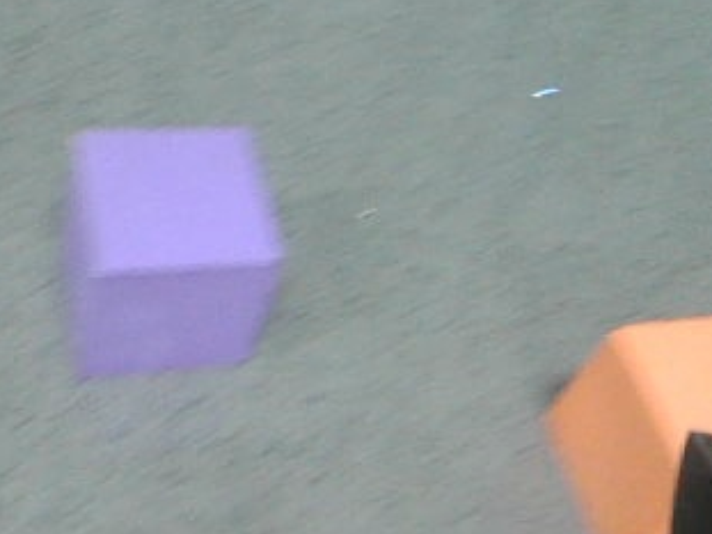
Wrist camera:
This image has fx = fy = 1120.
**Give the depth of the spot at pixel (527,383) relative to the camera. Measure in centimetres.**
About 43.5 centimetres.

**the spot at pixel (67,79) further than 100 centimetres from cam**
Nope.

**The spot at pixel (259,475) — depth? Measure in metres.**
About 0.377 metres.

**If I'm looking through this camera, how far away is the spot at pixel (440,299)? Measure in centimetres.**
About 45.0 centimetres.

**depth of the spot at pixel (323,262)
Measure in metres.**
About 0.447 metres.

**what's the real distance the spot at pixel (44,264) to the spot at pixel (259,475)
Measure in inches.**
About 4.5 inches.

